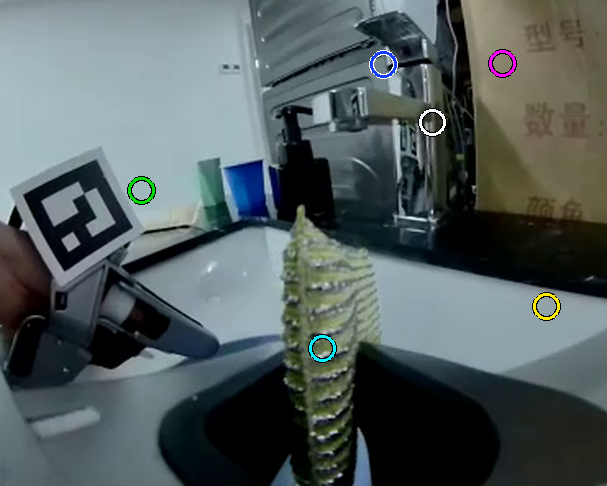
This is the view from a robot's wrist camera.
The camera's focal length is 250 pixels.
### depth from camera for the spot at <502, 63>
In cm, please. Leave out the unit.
14.6

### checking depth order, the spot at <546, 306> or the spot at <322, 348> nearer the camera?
spot at <322, 348>

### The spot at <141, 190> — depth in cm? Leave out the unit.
181.5

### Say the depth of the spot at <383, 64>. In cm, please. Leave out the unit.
45.2

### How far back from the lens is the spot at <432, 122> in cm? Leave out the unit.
17.7

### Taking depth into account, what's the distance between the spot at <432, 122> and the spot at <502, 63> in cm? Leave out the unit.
9.6

